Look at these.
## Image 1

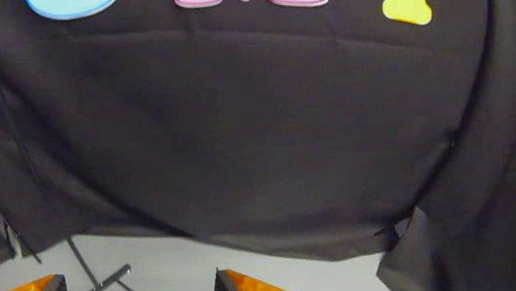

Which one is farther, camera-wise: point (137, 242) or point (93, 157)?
point (137, 242)
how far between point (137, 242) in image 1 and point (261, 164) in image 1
62.6cm
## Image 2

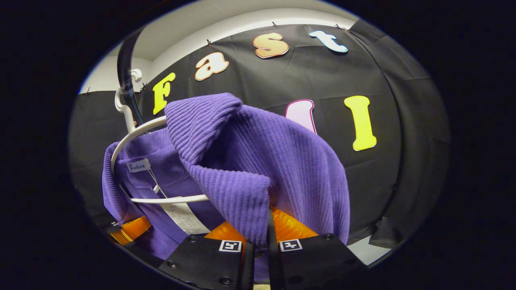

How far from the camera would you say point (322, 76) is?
46.8cm
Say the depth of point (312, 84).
48.5cm
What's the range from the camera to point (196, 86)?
60.4cm
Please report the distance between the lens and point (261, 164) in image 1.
91.0cm
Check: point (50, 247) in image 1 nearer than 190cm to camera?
yes
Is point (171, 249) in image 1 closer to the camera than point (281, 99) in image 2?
no
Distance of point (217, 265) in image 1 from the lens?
109.8cm
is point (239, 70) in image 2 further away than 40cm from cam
yes
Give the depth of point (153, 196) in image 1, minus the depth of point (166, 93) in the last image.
32.4cm
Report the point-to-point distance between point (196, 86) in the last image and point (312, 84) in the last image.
63.1cm
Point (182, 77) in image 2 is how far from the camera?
61.3cm
